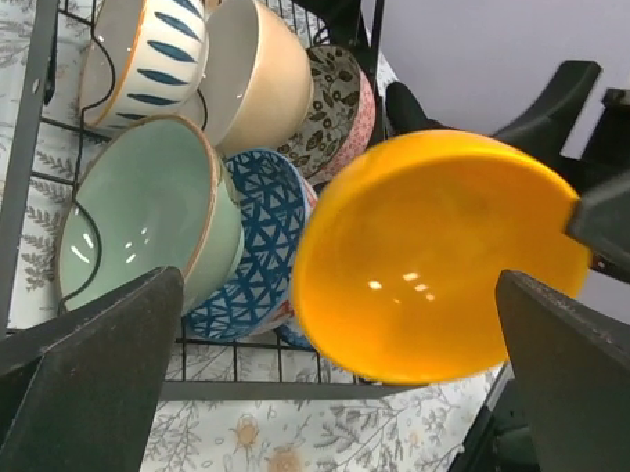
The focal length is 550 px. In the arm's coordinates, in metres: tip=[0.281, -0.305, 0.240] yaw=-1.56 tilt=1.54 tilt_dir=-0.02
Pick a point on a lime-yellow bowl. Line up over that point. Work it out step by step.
Lime-yellow bowl: at (411, 238)
Going straight down, the gripper lands at: (49, 438)
Offset right in the image ≈ 0.059 m
Offset up in the image ≈ 0.053 m
Image right, in the arm's axes = (cos(yaw), sin(yaw)) = (cos(-1.56), sin(-1.56)) = (0.011, -1.000)
Image up, in the arm's axes = (-sin(yaw), cos(yaw)) = (1.000, 0.011)
Move = offset right × image right + offset up × image up = 0.059 × (0.011, -1.000) + 0.053 × (1.000, 0.011) = (0.054, -0.058) m
Goal = tip + move = (0.281, -0.305) + (0.054, -0.058) = (0.335, -0.363) m
Distance to move = √(0.054² + (-0.058)²) = 0.079 m
Lined up already (within 0.02 m)? 0.079 ≥ 0.02, so no
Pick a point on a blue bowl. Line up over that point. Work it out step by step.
Blue bowl: at (269, 184)
Going straight down, the gripper lands at: (49, 438)
Offset right in the image ≈ 0.061 m
Offset up in the image ≈ 0.155 m
Image right, in the arm's axes = (cos(yaw), sin(yaw)) = (cos(-1.56), sin(-1.56)) = (0.011, -1.000)
Image up, in the arm's axes = (-sin(yaw), cos(yaw)) = (1.000, 0.011)
Move = offset right × image right + offset up × image up = 0.061 × (0.011, -1.000) + 0.155 × (1.000, 0.011) = (0.156, -0.059) m
Goal = tip + move = (0.281, -0.305) + (0.156, -0.059) = (0.437, -0.364) m
Distance to move = √(0.156² + (-0.059)²) = 0.167 m
Lined up already (within 0.02 m)? 0.167 ≥ 0.02, so no
